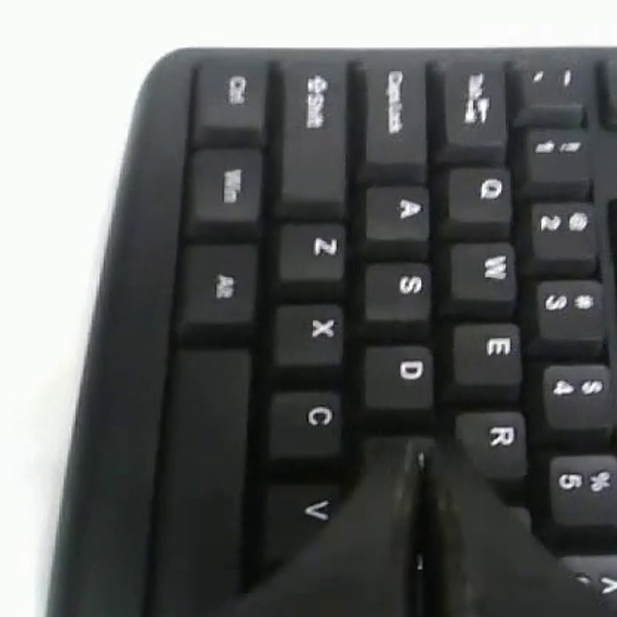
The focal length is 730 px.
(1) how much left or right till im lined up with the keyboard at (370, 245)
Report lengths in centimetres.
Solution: 1.1 centimetres left
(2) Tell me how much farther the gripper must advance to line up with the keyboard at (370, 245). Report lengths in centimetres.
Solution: 6.0 centimetres
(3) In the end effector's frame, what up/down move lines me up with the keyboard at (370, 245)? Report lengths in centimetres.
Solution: 3.3 centimetres up
